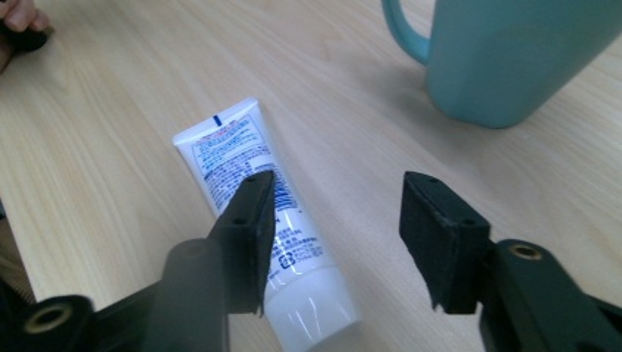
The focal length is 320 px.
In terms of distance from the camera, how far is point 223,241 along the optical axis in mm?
70

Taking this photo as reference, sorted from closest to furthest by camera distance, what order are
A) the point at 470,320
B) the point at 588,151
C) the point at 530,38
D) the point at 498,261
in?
1. the point at 498,261
2. the point at 530,38
3. the point at 470,320
4. the point at 588,151

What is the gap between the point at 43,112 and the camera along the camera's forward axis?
0.817ft

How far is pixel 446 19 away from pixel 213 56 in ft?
0.57

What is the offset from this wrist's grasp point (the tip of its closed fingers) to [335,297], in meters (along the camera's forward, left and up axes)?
(0.020, -0.001, -0.044)

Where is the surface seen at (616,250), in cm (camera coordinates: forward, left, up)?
(16.0, -15.5, -3.8)

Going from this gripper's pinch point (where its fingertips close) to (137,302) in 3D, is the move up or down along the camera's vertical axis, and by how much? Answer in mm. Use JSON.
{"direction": "down", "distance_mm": 18}

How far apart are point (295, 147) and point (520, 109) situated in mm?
131

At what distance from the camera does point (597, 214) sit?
168mm

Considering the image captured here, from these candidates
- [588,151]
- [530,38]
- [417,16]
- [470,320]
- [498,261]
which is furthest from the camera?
[417,16]

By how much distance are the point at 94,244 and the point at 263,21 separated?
20.6 centimetres

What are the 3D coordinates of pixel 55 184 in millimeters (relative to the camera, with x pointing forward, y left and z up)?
(217, 175, -6)

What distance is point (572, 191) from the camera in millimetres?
175

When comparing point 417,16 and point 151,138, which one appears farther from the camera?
point 417,16

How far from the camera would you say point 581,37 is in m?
0.13

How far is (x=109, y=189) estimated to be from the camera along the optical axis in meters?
0.21

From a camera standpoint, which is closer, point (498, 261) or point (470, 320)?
point (498, 261)

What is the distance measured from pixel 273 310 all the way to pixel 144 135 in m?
0.16

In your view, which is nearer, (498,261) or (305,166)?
(498,261)

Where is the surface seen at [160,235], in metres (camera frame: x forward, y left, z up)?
(0.191, 0.090, -0.036)

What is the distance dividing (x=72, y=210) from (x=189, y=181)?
7.9 cm

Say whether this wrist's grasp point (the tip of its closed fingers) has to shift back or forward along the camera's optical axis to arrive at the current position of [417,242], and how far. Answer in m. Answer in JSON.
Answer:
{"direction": "back", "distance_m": 0.024}

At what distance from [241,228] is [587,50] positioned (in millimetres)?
161

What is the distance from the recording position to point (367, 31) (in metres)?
0.24

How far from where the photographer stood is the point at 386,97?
21.6 cm

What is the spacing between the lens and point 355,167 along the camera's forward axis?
19.6cm

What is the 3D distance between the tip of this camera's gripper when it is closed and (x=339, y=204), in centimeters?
7.6
